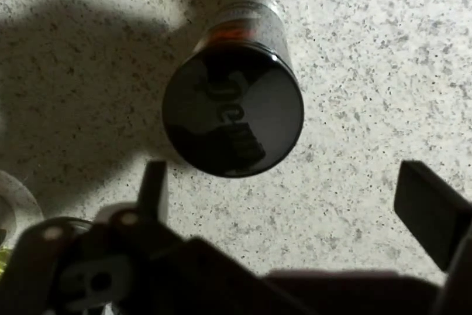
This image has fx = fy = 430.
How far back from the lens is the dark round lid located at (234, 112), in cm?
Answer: 23.0cm, roughly.
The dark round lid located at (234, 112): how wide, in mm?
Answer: I'd say 75mm.
